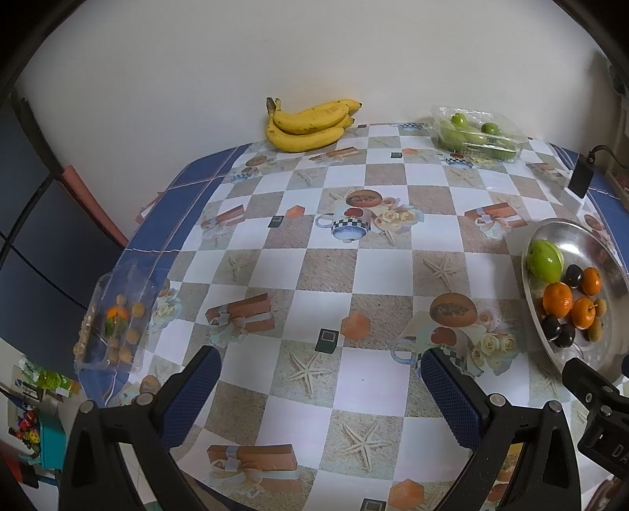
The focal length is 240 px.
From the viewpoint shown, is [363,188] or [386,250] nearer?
[386,250]

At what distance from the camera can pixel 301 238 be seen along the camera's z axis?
1.073ft

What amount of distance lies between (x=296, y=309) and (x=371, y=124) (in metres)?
0.470

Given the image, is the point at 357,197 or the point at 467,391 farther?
the point at 357,197

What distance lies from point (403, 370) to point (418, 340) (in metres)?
0.033

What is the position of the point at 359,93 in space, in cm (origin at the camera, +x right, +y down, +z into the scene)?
(9.1, -41.4, 42.5)

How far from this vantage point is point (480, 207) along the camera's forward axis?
279mm

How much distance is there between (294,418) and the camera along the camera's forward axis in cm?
20.3

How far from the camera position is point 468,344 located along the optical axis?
0.648 feet

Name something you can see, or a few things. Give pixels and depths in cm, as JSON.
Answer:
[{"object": "bananas", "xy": [310, 123], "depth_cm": 42.2}, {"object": "checked worktop", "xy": [334, 271], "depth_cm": 28.4}]

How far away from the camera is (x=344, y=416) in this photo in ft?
0.640

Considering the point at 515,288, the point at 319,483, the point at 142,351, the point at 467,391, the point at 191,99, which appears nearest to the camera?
the point at 467,391

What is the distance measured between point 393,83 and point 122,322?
707 mm

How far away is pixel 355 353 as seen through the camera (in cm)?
22.5

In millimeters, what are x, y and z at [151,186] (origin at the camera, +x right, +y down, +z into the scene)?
(-682, -366, 760)

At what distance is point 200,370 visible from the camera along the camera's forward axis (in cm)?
8.5

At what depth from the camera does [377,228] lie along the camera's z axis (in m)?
0.304

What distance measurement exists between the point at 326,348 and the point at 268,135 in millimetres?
461
